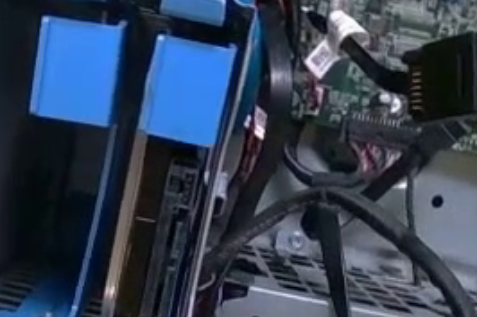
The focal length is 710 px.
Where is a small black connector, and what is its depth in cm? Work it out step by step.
Location: (450, 70)
Endpoints: (446, 38), (455, 118)
Size in the image = sqrt((455 - 446)^2 + (118 - 38)^2) = 81 px
True size ≈ 1.4 cm
Depth = focal length * true size / size in the image = 710 * 1.4 / 81 = 12.3 cm
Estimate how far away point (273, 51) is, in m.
0.219
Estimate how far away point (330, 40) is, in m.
0.236
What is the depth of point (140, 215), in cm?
19.6
